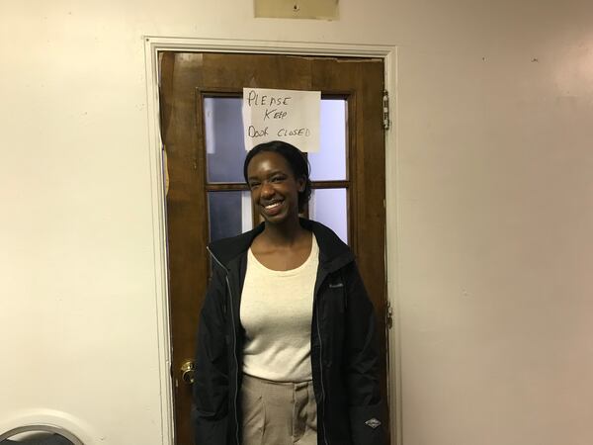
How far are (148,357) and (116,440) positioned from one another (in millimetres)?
264

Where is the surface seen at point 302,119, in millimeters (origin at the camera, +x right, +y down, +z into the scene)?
(20, -318, 1275)

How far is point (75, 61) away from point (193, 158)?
1.36 feet

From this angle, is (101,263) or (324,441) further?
(101,263)

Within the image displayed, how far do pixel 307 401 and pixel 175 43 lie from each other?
3.43ft

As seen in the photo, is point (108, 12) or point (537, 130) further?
point (537, 130)

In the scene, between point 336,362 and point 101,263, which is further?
point 101,263

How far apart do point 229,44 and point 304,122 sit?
12.3 inches

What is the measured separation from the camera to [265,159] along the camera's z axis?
1.00 metres

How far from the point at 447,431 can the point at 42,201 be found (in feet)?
4.81

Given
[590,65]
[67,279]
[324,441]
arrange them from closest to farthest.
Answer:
[324,441]
[67,279]
[590,65]

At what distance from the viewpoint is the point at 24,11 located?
1148 millimetres

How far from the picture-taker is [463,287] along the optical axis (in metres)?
1.38

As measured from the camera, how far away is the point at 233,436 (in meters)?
1.00

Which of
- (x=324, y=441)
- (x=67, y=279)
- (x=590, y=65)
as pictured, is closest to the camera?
(x=324, y=441)

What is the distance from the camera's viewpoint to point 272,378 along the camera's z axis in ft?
3.29

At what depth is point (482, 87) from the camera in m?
1.36

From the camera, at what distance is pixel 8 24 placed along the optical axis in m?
1.15

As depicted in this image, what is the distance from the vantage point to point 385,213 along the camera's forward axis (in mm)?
1336

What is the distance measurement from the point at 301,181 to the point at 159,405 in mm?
805

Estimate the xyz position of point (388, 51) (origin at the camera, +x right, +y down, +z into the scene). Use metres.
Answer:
(0.29, -0.54, 1.30)

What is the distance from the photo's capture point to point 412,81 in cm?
132

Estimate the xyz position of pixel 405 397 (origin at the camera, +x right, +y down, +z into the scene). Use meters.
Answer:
(0.36, 0.57, 1.36)
